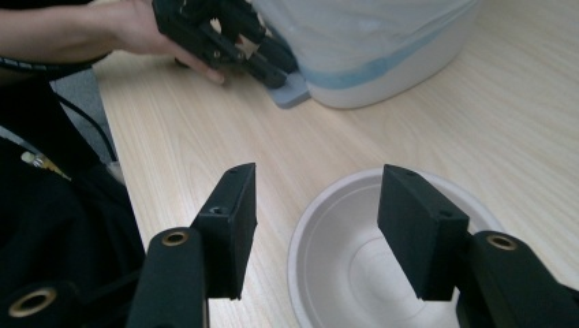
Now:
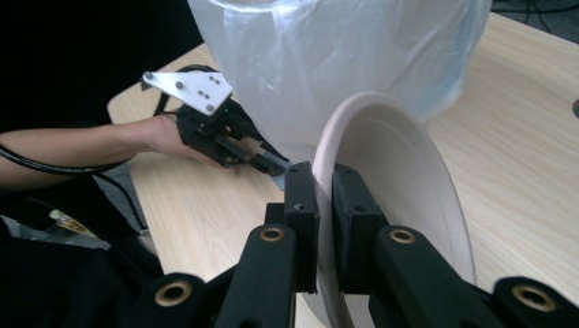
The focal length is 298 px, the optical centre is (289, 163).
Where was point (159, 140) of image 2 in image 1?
[129, 27]
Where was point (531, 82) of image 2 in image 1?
out of view
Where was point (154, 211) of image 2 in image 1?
[123, 126]
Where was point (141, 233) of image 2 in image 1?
[111, 164]
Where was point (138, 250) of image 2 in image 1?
[104, 178]
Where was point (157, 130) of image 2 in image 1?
[127, 14]
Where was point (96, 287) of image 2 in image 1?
[46, 210]
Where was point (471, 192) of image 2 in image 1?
[516, 115]
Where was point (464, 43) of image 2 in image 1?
out of view
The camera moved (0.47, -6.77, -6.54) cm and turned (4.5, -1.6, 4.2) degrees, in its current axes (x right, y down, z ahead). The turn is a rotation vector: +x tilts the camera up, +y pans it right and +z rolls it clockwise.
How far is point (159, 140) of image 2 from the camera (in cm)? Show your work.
In image 1: (129, 27)
Lens distortion: small
Without the rotation = (129, 27) rotated by (-4.5, 1.6, -4.2) degrees = (136, 67)
Parallax in y = 67 - 140 = -73 px
Pixels from centre = 67 - 163 = -96 px
Depth = (focal length * move down - pixels from centre * move ahead) / parallax = (298 * (-6.77) - (-96) * (-6.54)) / (-73) = (-2017.46 - 627.84) / (-73) = -2645.3 / (-73) = 36.2 cm
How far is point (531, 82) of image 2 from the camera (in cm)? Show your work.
In image 1: out of view, so can't triangulate
Estimated depth ≈ 37.5 cm
